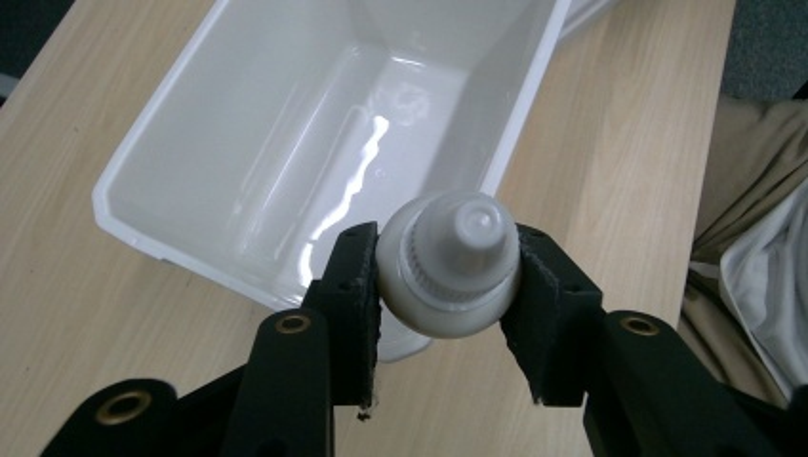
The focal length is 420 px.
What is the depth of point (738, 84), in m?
1.026
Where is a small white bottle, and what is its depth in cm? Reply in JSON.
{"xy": [450, 265], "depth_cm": 7.9}
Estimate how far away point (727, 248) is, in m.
0.375
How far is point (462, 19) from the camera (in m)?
0.297
